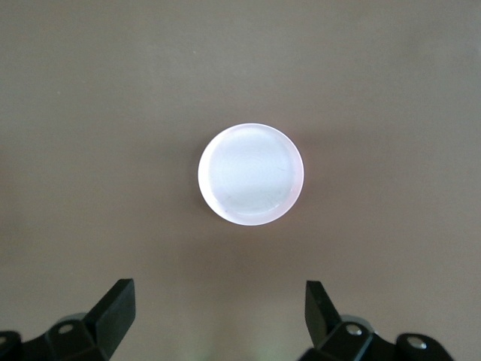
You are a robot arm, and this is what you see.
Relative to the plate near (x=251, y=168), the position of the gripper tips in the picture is lower.
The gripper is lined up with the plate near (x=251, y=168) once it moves 0.030 m right and 0.041 m up.
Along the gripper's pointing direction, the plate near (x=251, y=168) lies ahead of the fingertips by 0.368 m.
